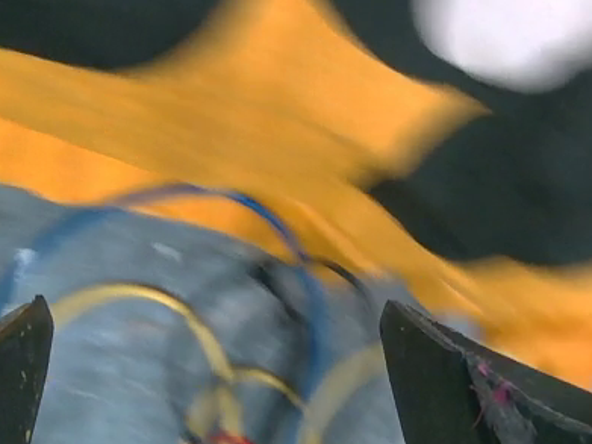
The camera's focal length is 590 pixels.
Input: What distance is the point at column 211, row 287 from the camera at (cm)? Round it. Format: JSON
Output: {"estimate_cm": 37}
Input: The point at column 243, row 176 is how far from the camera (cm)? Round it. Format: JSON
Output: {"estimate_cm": 31}
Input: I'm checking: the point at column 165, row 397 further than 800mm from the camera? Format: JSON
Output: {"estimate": false}
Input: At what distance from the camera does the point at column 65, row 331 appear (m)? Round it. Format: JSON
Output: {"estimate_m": 0.33}
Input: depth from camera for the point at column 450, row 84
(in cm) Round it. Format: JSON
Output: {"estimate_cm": 25}
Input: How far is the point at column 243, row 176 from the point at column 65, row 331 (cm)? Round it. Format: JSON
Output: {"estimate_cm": 14}
